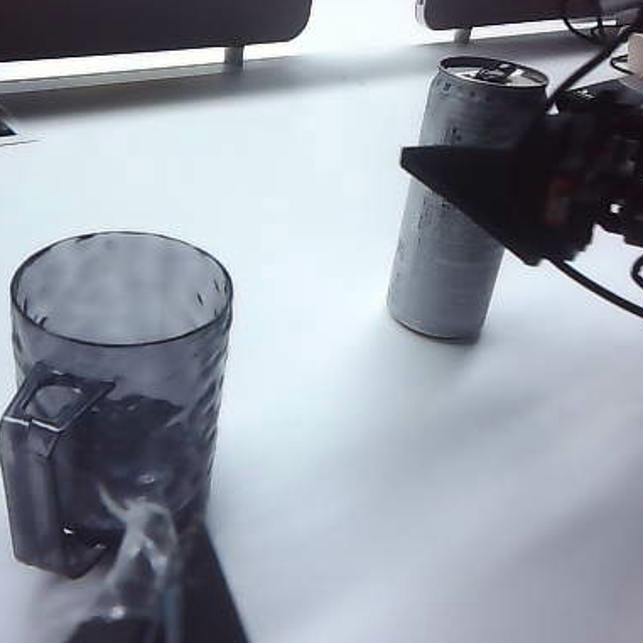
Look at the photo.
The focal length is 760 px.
Measured from the fingertips, the cup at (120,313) is 22.1 cm away.
